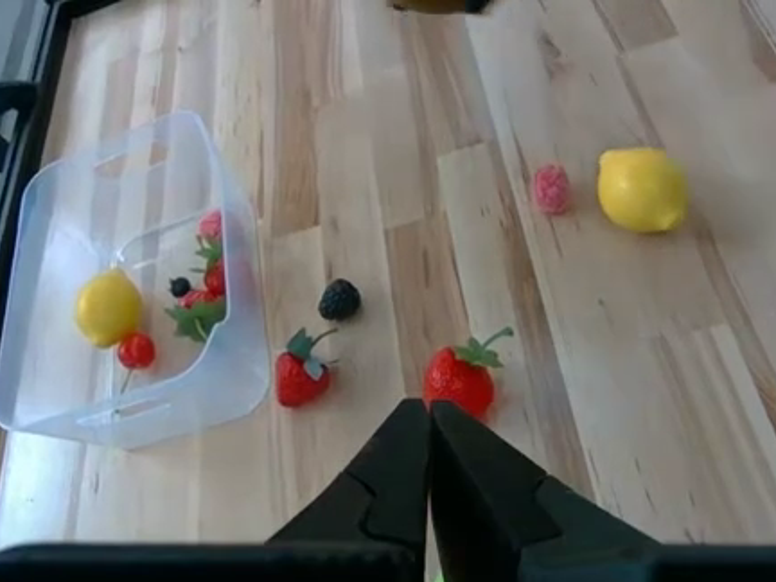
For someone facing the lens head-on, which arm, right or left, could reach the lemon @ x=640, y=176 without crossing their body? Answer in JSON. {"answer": "left"}
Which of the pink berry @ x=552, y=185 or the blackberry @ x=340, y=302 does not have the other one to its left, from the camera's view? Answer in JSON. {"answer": "the blackberry"}
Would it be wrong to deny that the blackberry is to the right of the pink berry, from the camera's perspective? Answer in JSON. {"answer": "no"}
